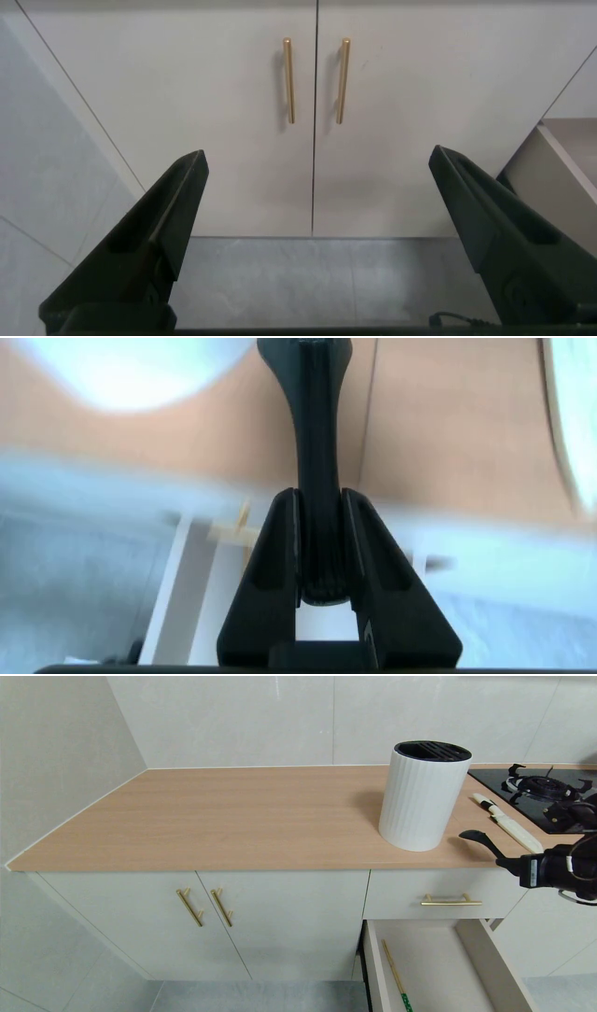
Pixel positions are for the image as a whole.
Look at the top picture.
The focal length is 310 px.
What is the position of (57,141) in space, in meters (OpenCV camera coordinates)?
(-0.385, -0.047, 0.489)

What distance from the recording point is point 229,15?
37.8 cm

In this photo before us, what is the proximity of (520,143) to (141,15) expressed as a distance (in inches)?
26.09

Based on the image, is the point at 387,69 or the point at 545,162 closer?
the point at 387,69

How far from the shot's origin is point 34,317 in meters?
0.459

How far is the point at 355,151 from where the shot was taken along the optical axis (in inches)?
22.61

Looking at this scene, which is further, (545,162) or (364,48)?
(545,162)

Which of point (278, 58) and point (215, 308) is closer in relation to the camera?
point (278, 58)

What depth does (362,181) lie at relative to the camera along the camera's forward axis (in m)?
0.646

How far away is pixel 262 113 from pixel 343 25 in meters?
0.187

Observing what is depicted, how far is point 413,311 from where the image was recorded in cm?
79.4

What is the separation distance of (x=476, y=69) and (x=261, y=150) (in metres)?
0.371

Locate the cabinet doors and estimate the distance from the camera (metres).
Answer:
(411, 140), 0.552 metres

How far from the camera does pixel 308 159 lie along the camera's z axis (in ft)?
1.941

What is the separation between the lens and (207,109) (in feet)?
1.617

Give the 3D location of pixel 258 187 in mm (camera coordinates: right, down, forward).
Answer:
(-81, 38, 658)

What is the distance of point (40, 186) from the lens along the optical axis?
462 mm

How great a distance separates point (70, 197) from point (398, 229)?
0.725 m
